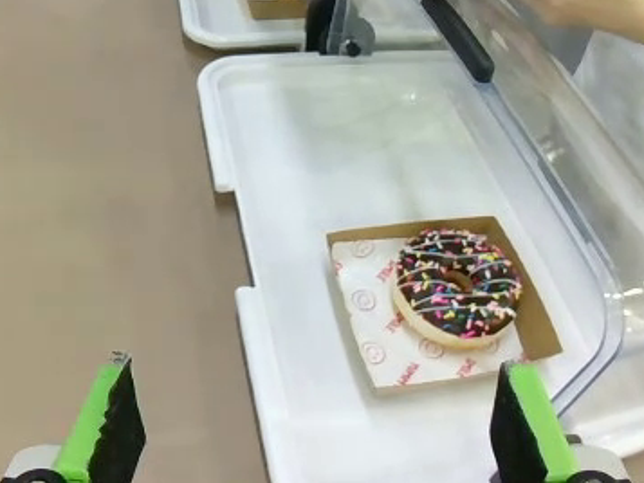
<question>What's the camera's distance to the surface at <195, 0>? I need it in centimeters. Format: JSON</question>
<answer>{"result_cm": 69.9}</answer>
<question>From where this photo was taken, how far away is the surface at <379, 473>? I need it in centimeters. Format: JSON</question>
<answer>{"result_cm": 39.4}</answer>
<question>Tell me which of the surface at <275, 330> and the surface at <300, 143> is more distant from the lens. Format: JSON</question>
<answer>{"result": "surface at <300, 143>"}</answer>
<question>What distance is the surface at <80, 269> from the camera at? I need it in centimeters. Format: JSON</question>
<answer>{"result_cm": 47.0}</answer>
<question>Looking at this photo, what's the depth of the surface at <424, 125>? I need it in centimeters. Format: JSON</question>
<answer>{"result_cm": 61.5}</answer>
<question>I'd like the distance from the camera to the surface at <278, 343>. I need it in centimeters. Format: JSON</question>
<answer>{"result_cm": 44.4}</answer>
